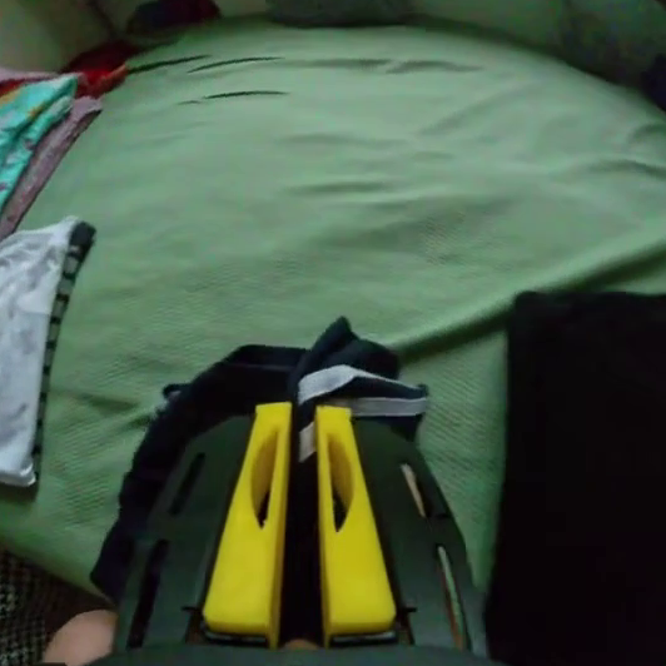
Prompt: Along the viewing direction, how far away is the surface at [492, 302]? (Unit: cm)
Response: The depth is 37.2 centimeters.

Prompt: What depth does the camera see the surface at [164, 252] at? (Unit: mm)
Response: The surface at [164, 252] sits about 446 millimeters away.

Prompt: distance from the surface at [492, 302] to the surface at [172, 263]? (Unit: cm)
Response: Best guess: 39.2 centimeters.

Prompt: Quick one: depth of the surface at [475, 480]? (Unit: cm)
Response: 30.4 centimeters or so.

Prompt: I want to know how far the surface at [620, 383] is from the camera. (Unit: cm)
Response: About 24.9 centimeters from the camera.

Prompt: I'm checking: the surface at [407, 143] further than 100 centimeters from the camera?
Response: no

